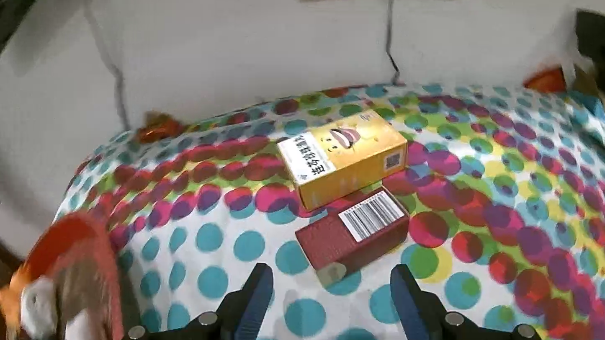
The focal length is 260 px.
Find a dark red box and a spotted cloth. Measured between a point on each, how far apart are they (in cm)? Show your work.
Dark red box: at (354, 235), depth ≈ 13.8 cm
Spotted cloth: at (524, 226), depth ≈ 15.2 cm
Difference across the image ≈ 13.3 cm
Depth difference = 15.2 − 13.8 = 1.4 cm
Total distance = √(difference across the image² + depth difference²) = √(13.3² + 1.4²) = 13.4 cm
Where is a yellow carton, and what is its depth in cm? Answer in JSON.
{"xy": [333, 160], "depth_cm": 17.3}
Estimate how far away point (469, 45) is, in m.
0.237
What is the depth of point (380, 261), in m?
0.157
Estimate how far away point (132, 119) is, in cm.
28.5
